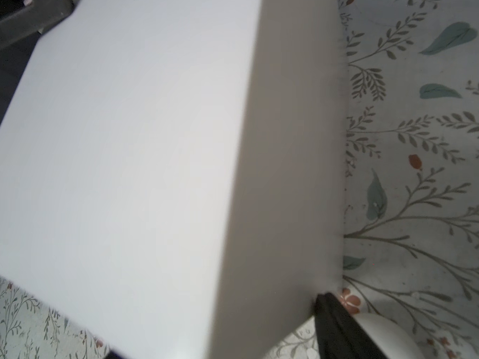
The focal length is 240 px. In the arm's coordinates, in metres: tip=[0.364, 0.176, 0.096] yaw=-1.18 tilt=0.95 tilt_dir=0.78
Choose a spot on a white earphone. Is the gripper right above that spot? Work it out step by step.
White earphone: at (393, 343)
Spot straight below the gripper: (249, 305)
Error right in the image ≈ 0.048 m
Error up in the image ≈ -0.021 m
Image right, in the arm's axes = (cos(yaw), sin(yaw)) = (cos(-1.18), sin(-1.18)) = (0.381, -0.925)
Image up, in the arm's axes = (-sin(yaw), cos(yaw)) = (0.925, 0.381)
Move = error right × image right + error up × image up = 0.048 × (0.381, -0.925) + (-0.021) × (0.925, 0.381) = (-0.001, -0.052) m
Target = tip + move = (0.364, 0.176) + (-0.001, -0.052) = (0.363, 0.124) m
Length of the move = √((-0.001)² + (-0.052)²) = 0.052 m
Lined up (within 0.02 m)? 0.052 ≥ 0.02, so no
